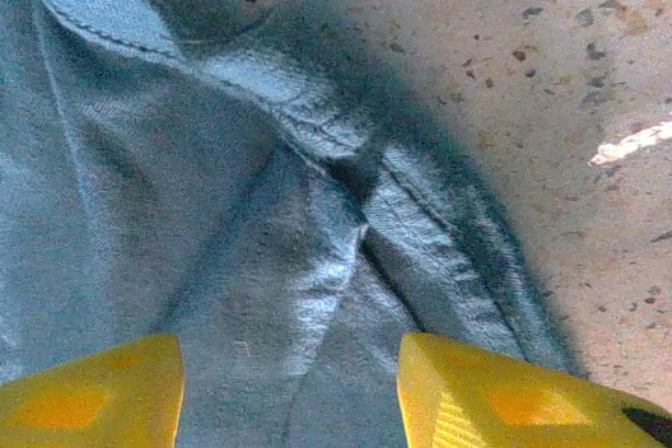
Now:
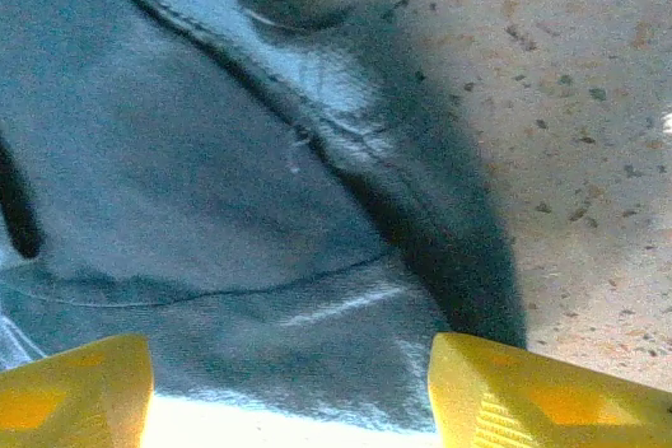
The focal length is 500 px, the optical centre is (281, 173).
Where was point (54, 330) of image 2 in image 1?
hidden
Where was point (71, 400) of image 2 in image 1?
on the gripper
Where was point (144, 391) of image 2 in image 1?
on the gripper
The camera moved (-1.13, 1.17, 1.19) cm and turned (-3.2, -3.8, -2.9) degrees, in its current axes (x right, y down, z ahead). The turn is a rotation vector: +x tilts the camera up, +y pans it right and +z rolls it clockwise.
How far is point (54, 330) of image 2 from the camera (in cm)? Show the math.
Match in image 1: hidden, so can't triangulate
Estimated depth: about 17.1 cm
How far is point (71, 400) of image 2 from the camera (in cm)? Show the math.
Match in image 1: it moves with the camera, so can't triangulate
Estimated depth: about 6.7 cm
